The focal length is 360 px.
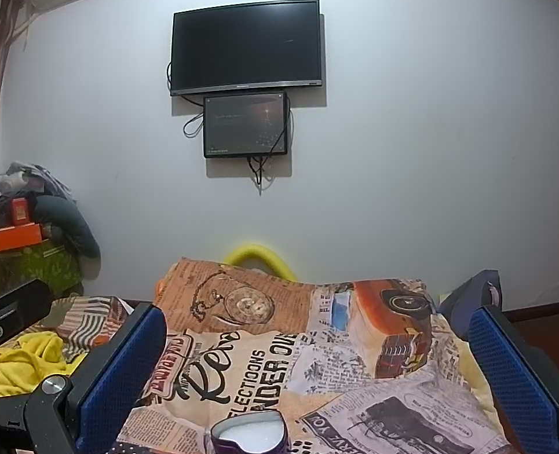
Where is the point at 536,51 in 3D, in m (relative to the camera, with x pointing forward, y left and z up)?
(1.393, -1.376, 0.949)

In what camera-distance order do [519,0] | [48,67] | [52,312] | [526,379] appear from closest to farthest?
[526,379]
[52,312]
[519,0]
[48,67]

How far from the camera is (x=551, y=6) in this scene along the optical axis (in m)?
1.315

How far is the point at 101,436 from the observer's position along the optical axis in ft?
0.230

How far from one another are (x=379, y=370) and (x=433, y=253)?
4.001 feet

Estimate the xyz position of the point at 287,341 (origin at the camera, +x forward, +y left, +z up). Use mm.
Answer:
(667, -13, -221)

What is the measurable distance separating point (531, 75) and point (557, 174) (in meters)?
0.565

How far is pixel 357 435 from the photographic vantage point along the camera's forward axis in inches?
16.32

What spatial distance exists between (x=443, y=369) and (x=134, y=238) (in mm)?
1635

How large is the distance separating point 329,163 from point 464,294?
89.8 cm

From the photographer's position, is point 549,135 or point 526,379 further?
point 549,135

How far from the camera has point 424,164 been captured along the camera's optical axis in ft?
5.202

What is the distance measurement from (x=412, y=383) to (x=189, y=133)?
4.953ft

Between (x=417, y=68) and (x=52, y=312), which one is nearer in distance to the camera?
(x=52, y=312)

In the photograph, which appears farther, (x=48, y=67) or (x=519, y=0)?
(x=48, y=67)

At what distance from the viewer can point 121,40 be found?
5.321 ft

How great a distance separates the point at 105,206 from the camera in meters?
1.788

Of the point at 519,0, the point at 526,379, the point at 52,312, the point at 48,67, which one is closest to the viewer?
the point at 526,379

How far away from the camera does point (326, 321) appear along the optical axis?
91.6 cm

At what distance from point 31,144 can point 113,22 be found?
34.69 inches

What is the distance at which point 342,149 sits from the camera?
63.59 inches

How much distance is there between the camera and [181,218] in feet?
5.763

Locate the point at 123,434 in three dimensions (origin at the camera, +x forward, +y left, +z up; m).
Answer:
(0.372, 0.206, -0.266)
